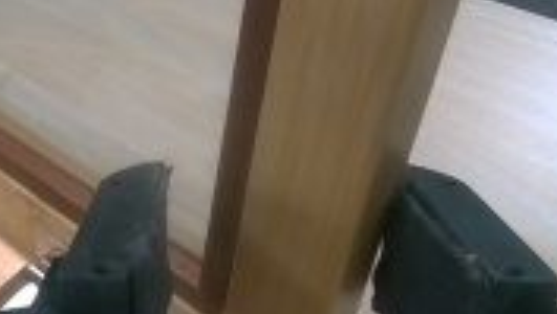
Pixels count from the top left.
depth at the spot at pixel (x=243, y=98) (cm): 8
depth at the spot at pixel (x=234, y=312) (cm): 9
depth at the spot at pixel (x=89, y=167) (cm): 12
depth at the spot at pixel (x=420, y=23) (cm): 7
